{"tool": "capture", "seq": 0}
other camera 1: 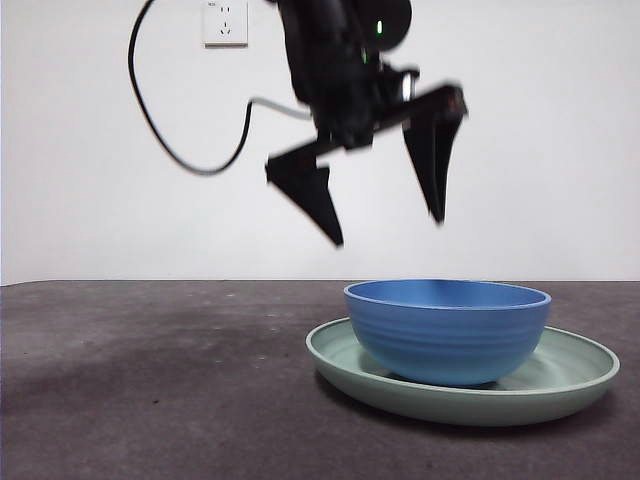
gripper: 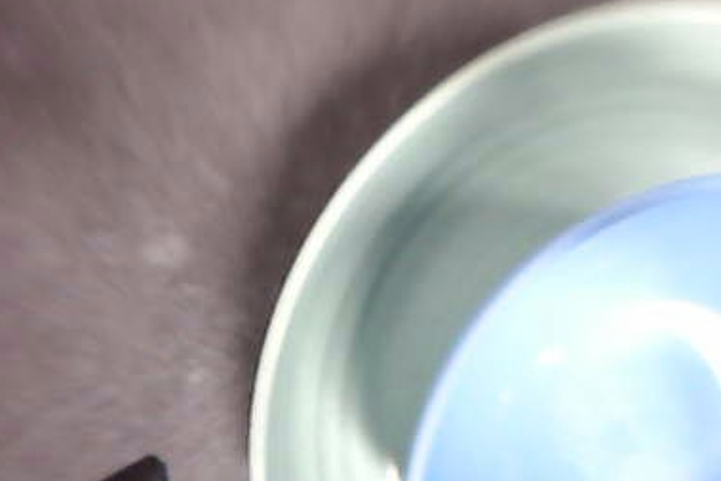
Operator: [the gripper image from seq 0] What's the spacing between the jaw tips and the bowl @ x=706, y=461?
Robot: 12.6 centimetres
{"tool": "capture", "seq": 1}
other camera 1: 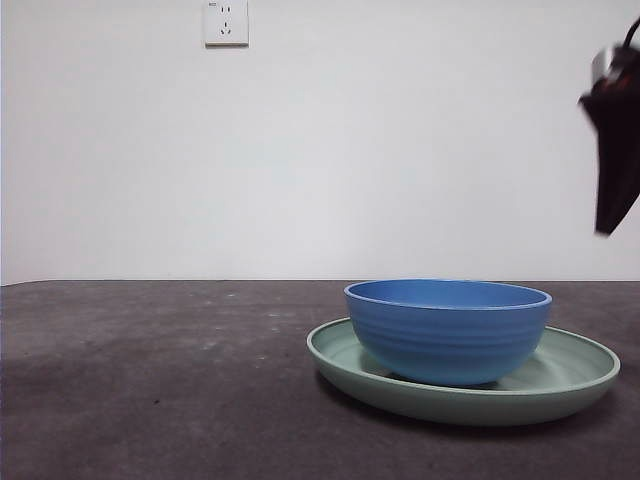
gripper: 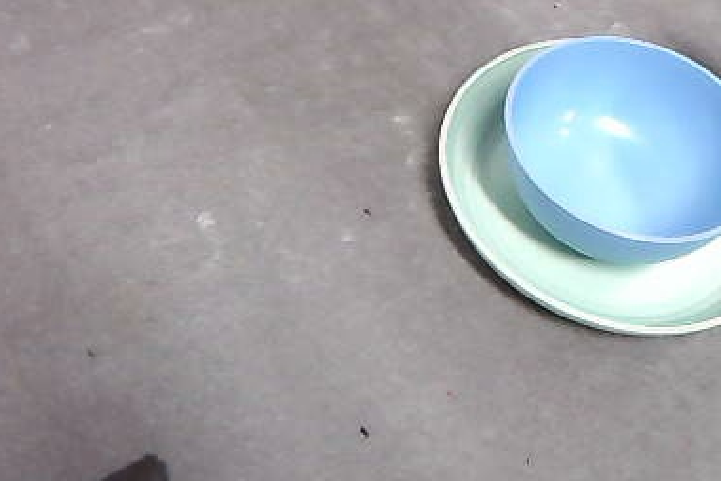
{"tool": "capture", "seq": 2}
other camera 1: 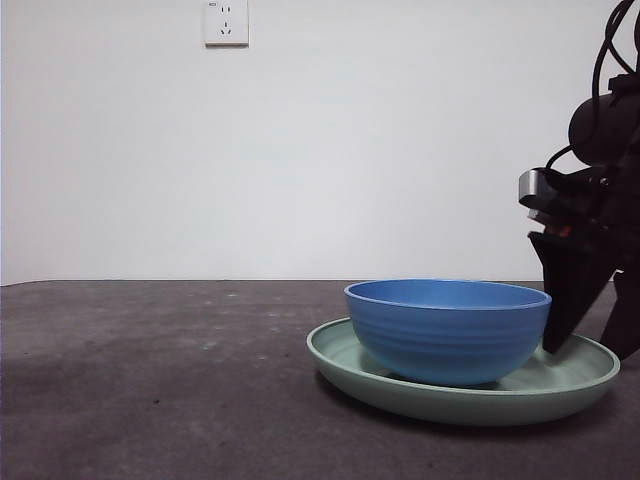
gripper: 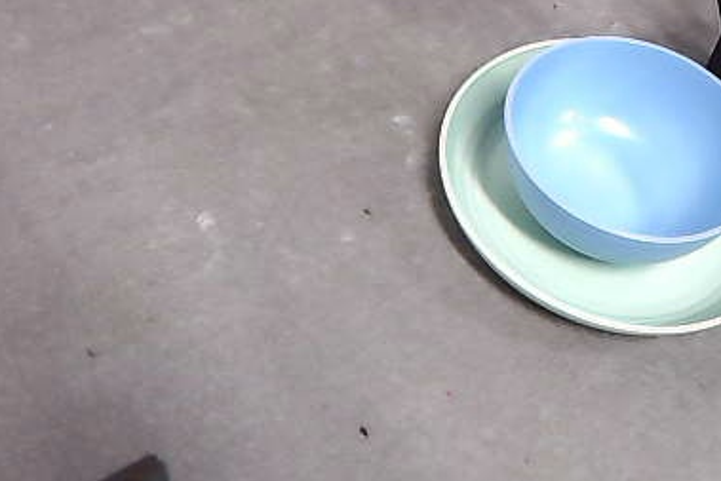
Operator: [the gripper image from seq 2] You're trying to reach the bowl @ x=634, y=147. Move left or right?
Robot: right
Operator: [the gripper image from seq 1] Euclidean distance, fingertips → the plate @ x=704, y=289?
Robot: 35.1 centimetres
